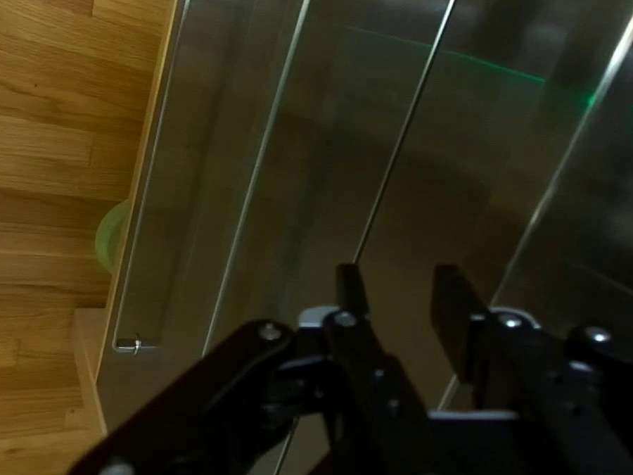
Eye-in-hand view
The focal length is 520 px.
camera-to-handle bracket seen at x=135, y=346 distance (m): 0.599
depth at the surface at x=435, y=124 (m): 0.244
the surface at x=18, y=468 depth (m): 1.025
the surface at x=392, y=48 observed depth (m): 0.273
